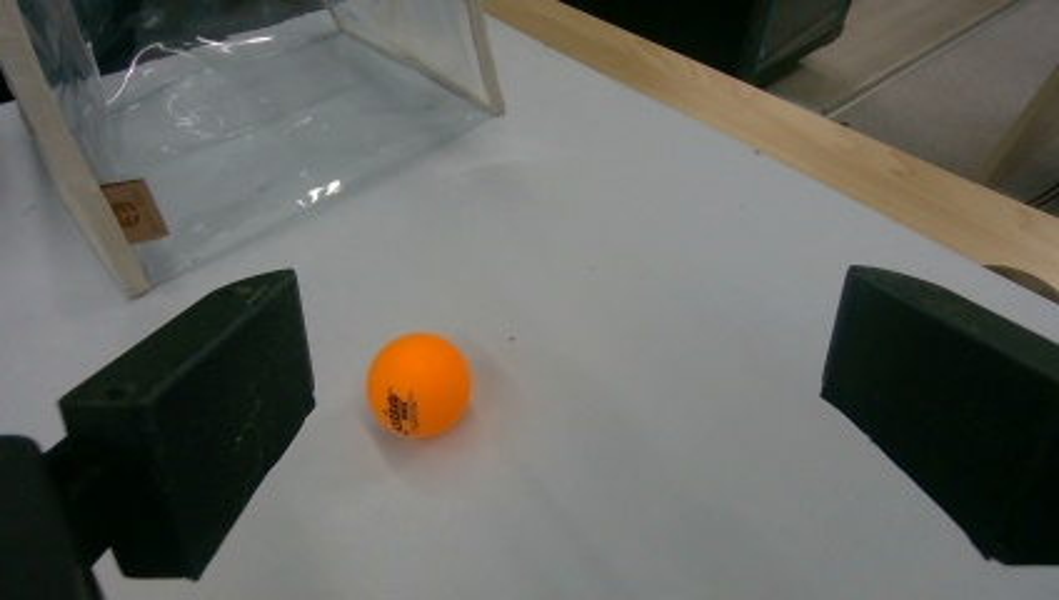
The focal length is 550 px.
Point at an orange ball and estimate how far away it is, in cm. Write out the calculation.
Pixel: (418, 371)
Endpoints: (419, 333), (419, 436)
Span in the image = 436 - 333 = 103 px
True span ≈ 3.8 cm
Distance from the camera = focal length · true span / span in the image = 550 · 3.8 / 103 = 20.3 cm
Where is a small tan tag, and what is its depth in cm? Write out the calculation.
Pixel: (131, 196)
Endpoints: (122, 183), (150, 239)
Span in the image = √((150 - 122)² + (239 - 183)²) = 63 px
True span ≈ 2.8 cm
Distance from the camera = focal length · true span / span in the image = 550 · 2.8 / 63 = 24.4 cm
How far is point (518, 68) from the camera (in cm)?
41.6
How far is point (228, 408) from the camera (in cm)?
7.0
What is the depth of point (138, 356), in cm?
6.5
